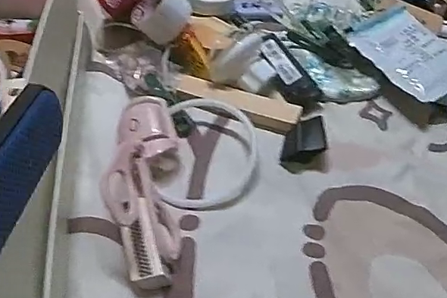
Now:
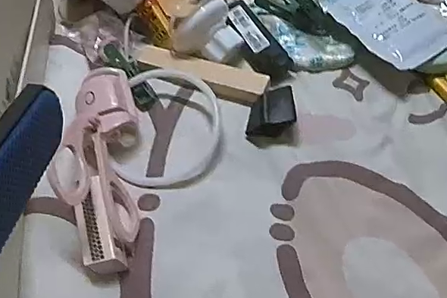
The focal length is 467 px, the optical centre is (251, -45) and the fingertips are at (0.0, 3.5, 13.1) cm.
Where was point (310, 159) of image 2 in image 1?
[339, 184]
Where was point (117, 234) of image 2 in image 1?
[163, 252]
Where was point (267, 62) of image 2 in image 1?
[298, 93]
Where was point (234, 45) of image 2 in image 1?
[268, 77]
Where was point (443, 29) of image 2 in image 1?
out of view
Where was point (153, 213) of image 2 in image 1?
[193, 232]
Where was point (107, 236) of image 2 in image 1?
[154, 254]
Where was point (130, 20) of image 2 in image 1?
[168, 50]
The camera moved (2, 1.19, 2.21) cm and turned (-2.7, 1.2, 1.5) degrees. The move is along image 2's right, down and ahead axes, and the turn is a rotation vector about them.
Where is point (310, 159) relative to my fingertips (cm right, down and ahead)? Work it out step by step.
Match in image 1: (339, 184)
Lens distortion: too large to triangulate
Estimated depth ≈ 26.7 cm
Right of the camera ≈ 3.6 cm
Down from the camera ≈ 12.6 cm
Offset = (right, down, depth) − fingertips = (3.6, 12.6, 26.7) − (0.0, 3.5, 13.1) = (3.6, 9.1, 13.6) cm
Between the fingers? no
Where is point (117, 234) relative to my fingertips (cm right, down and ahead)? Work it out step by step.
Match in image 1: (163, 252)
Lens distortion: too large to triangulate
Estimated depth ≈ 20.9 cm
Right of the camera ≈ -7.1 cm
Down from the camera ≈ 14.8 cm
Offset = (right, down, depth) − fingertips = (-7.1, 14.8, 20.9) − (0.0, 3.5, 13.1) = (-7.1, 11.3, 7.8) cm
Between the fingers? no
